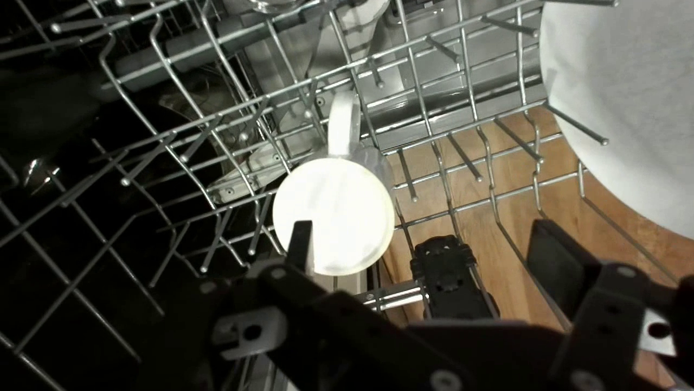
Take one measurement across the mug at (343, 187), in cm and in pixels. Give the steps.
Actual size ≈ 6.9 cm
Endpoints: (303, 163), (395, 219)
Size in the image = √((395 - 303)² + (219 - 163)²) = 108 px
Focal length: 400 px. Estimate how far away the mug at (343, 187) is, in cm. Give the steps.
Distance from the camera = focal length · actual size / size in the image = 400 · 6.9 / 108 = 25.6 cm
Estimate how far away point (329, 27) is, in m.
0.318
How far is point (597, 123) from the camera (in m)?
0.297
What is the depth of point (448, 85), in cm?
71.7
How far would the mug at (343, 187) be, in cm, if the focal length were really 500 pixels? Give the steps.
Distance from the camera = focal length · actual size / size in the image = 500 · 6.9 / 108 = 31.9 cm
